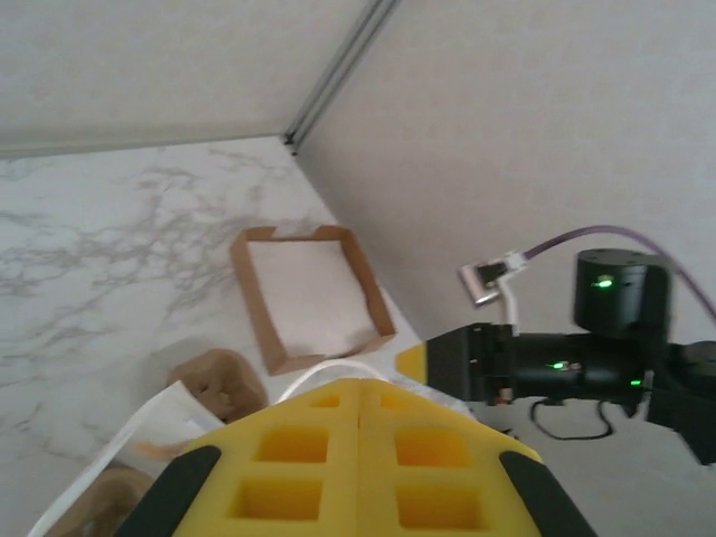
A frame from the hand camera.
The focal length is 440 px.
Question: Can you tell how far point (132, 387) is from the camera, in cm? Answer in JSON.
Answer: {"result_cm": 48.8}

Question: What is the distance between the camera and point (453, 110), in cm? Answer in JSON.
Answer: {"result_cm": 71.7}

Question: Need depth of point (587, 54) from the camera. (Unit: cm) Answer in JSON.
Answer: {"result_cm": 57.9}

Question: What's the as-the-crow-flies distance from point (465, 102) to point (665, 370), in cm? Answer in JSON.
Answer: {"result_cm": 51.5}

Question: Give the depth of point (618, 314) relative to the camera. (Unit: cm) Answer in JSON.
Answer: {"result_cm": 33.2}

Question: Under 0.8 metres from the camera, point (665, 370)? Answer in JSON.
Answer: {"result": true}

